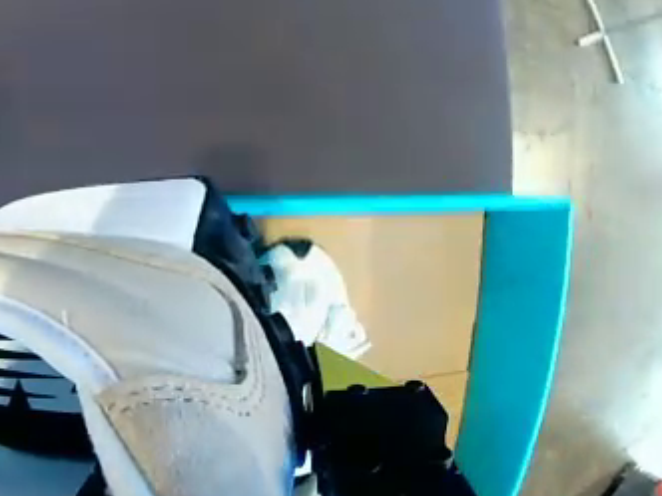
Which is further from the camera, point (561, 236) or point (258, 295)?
point (561, 236)

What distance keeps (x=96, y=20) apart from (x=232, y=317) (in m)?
0.395

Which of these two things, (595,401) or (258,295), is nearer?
(258,295)

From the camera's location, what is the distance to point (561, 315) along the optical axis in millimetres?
339

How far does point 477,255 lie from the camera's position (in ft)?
1.510

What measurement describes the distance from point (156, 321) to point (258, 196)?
33.3 cm

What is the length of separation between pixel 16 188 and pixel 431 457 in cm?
43.1

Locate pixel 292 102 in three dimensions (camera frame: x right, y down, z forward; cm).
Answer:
(-3.6, -14.0, 38.8)

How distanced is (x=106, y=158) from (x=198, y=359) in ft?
1.162

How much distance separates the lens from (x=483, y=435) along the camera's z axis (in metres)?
0.446

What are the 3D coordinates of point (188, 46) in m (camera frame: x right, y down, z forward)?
(-0.135, -0.192, 0.353)

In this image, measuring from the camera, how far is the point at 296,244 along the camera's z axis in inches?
14.12

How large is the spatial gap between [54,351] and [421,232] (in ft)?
1.328

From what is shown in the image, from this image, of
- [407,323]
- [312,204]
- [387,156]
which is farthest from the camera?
[407,323]

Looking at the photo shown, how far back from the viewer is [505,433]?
407 millimetres

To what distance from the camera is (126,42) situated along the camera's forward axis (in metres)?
0.336

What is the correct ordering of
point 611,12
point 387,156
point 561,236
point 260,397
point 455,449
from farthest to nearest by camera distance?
point 611,12, point 455,449, point 387,156, point 561,236, point 260,397

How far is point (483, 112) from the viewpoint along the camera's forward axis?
1.451ft

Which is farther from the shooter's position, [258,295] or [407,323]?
[407,323]

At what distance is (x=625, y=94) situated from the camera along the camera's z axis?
4.900 ft

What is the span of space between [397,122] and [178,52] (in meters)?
0.233

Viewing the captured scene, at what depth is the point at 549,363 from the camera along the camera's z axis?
35.0 cm

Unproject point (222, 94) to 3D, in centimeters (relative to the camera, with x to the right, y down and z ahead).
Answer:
(-10.2, -14.5, 37.0)
